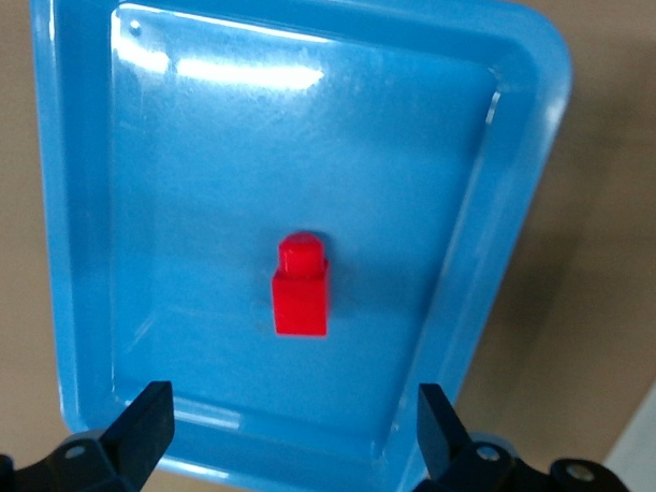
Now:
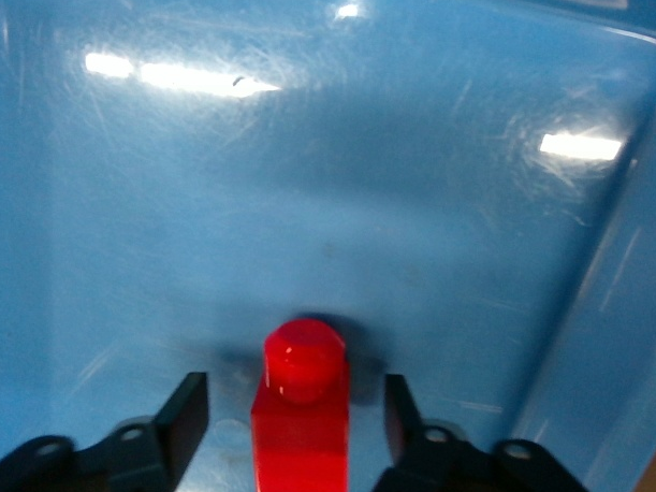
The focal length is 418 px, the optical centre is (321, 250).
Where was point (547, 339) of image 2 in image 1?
[444, 244]
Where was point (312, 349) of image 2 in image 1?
[305, 246]
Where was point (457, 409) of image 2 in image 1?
[395, 290]
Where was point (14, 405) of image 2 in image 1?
[130, 293]
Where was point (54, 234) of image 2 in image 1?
[157, 187]
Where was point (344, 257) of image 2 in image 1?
[323, 196]
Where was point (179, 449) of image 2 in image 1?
on the gripper
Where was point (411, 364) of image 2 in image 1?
[366, 261]
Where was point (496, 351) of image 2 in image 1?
[415, 252]
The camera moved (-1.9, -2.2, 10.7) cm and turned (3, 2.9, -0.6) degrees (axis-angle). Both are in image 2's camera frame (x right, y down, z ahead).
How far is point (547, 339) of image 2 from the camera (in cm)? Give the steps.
Match in image 1: (444, 244)
Lens distortion: small
Without the rotation = (444, 244) rotated by (-3, -2.9, 0.6) degrees = (421, 267)
Parallax in x = 421 - 547 = -126 px
Pixels from centre = 421 - 321 = 100 px
Depth = (focal length · move right - pixels from centre · move ahead) / parallax = (418 · (-1.9) - 100 · 10.7) / (-126) = (-794.2 - 1070) / (-126) = -1864.2 / (-126) = 14.8 cm
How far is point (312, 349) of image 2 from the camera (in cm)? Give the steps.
Match in image 1: (305, 246)
Lens distortion: small
Without the rotation = (305, 246) rotated by (-3, -2.9, 0.6) degrees = (284, 268)
Parallax in y = 268 - 349 = -81 px
Pixels from centre = 268 - 250 = 18 px
Depth = (focal length · move down - pixels from centre · move ahead) / parallax = (418 · (-2.2) - 18 · 10.7) / (-81) = (-919.6 - 192.6) / (-81) = -1112.2 / (-81) = 13.7 cm
